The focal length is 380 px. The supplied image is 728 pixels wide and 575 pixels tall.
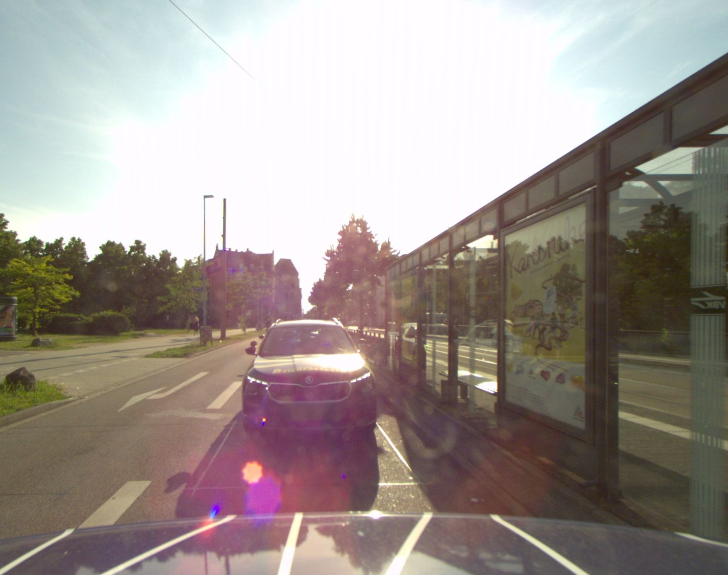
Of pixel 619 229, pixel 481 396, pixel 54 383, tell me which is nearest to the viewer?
pixel 619 229

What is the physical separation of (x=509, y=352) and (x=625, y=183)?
178cm

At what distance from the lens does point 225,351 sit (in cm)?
1912

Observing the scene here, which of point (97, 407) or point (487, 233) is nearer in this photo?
point (487, 233)

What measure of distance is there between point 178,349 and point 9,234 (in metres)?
32.6

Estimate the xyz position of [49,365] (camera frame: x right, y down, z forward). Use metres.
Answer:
(-10.59, 2.58, 11.08)

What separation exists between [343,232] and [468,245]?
41.5ft

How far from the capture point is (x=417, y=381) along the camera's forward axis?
697 cm

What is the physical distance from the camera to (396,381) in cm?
830

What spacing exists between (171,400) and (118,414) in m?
1.30

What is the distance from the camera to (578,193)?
129 inches

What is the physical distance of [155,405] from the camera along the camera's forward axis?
6.90 metres

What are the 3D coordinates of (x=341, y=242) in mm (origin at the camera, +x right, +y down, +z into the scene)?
(-1152, -1976, 17435)

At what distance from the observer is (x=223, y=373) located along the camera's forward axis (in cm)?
1111

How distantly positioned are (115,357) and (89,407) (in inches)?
355

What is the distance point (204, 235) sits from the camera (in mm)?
21040

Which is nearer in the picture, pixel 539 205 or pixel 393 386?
pixel 539 205

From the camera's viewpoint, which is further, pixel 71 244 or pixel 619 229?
pixel 71 244

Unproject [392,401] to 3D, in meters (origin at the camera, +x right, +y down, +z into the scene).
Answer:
(0.47, 2.12, 7.06)

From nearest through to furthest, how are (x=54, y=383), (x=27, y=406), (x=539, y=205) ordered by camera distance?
1. (x=539, y=205)
2. (x=27, y=406)
3. (x=54, y=383)

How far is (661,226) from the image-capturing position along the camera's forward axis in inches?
189

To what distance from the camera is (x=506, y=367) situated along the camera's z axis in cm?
408

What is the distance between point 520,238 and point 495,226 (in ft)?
1.57
